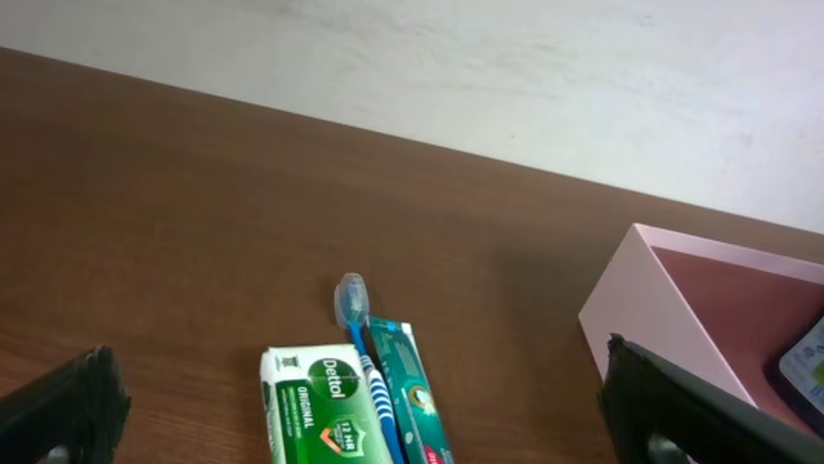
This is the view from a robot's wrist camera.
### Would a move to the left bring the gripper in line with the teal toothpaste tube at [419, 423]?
No.

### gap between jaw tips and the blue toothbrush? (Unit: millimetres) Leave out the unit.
238

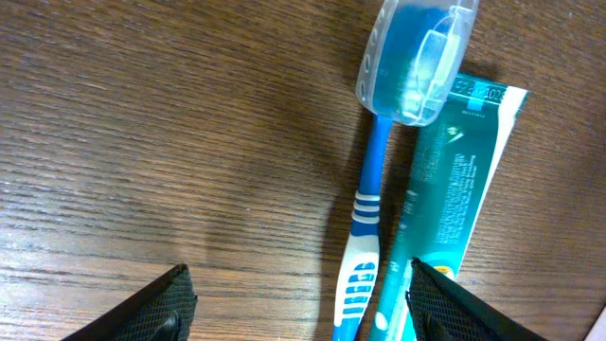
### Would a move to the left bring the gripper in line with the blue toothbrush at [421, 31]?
No.

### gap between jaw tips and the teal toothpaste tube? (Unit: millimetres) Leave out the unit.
68

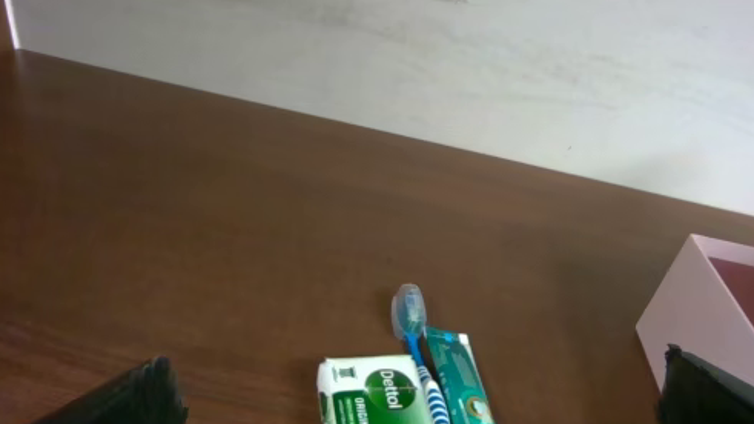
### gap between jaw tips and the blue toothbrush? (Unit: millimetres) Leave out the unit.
238

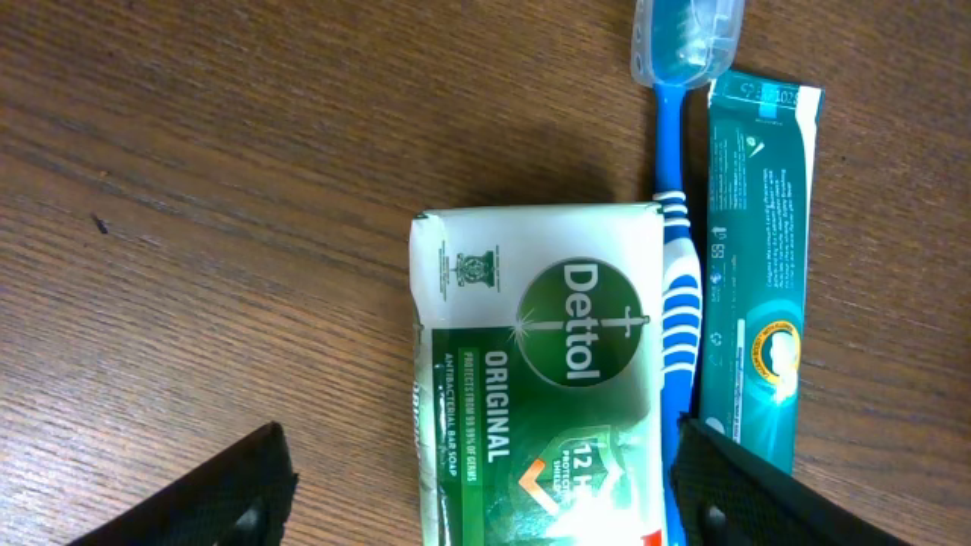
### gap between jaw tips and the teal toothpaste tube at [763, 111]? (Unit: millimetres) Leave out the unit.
108

